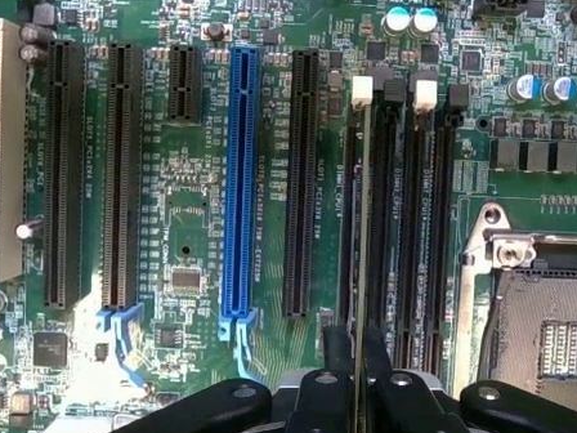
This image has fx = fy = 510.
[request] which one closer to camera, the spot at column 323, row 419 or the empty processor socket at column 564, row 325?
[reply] the spot at column 323, row 419
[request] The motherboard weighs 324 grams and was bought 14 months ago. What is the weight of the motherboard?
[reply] The motherboard weighs 324 grams.
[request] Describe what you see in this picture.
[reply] A black gripper reaches over a green computer motherboard with several long slots, one of them blue, and part of a processor socket on the right.
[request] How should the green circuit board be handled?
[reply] Hold it by its edges and ground yourself first so static doesn't damage it.
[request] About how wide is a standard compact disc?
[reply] About 12 centimetres.
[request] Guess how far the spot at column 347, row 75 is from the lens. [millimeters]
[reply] ~173 mm
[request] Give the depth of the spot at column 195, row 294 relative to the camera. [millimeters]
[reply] ~183 mm
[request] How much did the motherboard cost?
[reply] I can't tell what it cost from the photo.
